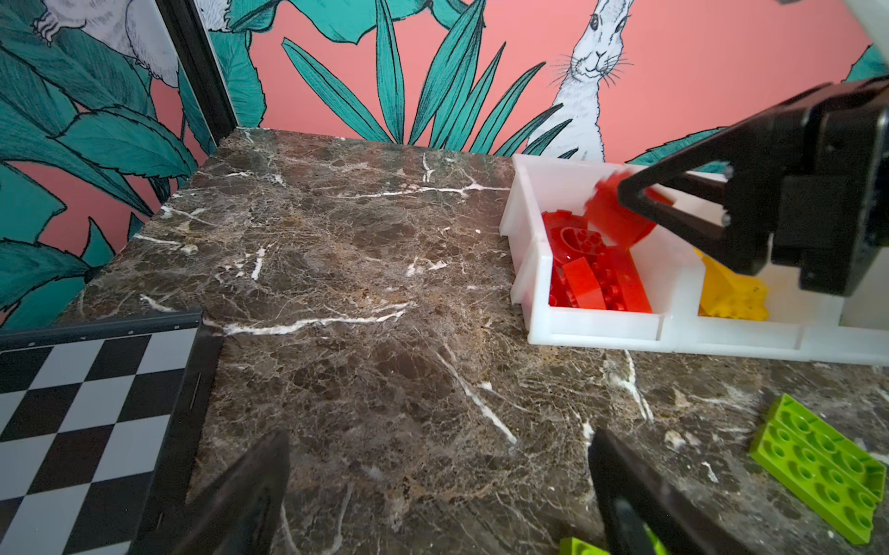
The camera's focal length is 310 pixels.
<question>Lining up with the green brick at (801, 465) — what's the left/right and up/down move for the gripper?
(1) right by 26 centimetres, up by 13 centimetres (2) right by 26 centimetres, down by 13 centimetres (3) left by 26 centimetres, down by 13 centimetres (4) left by 26 centimetres, up by 13 centimetres</question>
<answer>(2) right by 26 centimetres, down by 13 centimetres</answer>
<question>Along the gripper's forward direction, how far do the fingertips have left to the green brick at (801, 465)?
(1) 15 centimetres (2) 7 centimetres</question>
<answer>(2) 7 centimetres</answer>
<question>Distance of the checkered board at (103, 388) from the gripper fingertips?
(1) 22 centimetres (2) 78 centimetres (3) 41 centimetres</question>
<answer>(1) 22 centimetres</answer>
